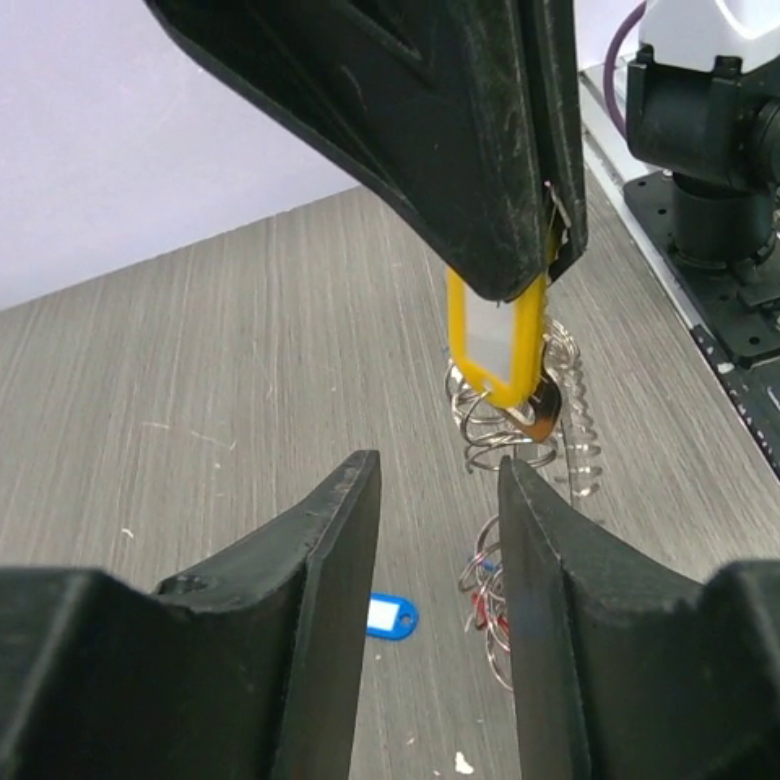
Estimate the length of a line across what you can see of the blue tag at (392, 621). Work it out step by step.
Actual size ≈ 2.2 cm
Edge pixels: (390, 640), (396, 596)
Size in the image = √((396 - 390)² + (640 - 596)²) = 44 px
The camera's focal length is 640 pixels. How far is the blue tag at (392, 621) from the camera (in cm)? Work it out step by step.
Distance = focal length × actual size / size in the image = 640 × 2.2 / 44 = 32.0 cm
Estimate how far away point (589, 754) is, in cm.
6.7
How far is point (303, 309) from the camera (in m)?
0.531
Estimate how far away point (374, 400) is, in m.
0.445
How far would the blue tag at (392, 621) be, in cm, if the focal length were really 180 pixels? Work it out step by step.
Distance = focal length × actual size / size in the image = 180 × 2.2 / 44 = 9.0 cm
